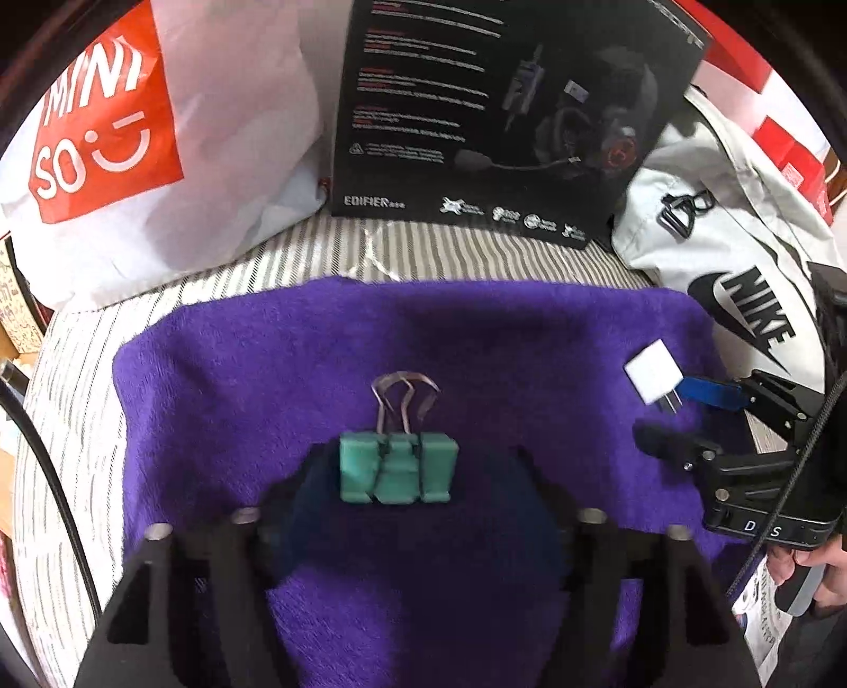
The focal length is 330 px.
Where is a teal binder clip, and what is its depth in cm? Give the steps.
Location: (404, 467)
Edges: (341, 436), (451, 439)
Span in the image = √((451 − 341)² + (439 − 436)²) = 110 px
Actual span ≈ 3.9 cm
Distance = focal length × actual span ÷ span in the image = 330 × 3.9 ÷ 110 = 11.7 cm
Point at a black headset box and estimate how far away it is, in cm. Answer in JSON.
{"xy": [510, 115], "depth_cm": 13.8}
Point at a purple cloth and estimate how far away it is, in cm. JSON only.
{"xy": [419, 596], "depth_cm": 10.1}
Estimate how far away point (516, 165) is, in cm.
17.0
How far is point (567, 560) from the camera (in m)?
0.061
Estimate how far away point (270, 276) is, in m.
0.165
